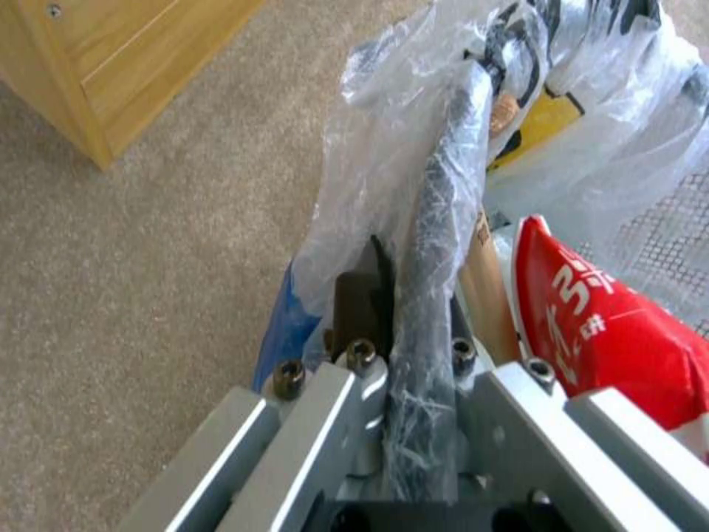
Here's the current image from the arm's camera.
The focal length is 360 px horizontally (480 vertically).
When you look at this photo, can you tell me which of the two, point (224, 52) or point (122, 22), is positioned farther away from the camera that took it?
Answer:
point (224, 52)
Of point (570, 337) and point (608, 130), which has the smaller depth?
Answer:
point (570, 337)
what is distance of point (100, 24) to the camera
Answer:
34.8 centimeters
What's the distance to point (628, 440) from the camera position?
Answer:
6.9 centimeters
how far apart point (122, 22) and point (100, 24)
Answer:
1.9 centimeters
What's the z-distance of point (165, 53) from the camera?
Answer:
40.6 centimeters
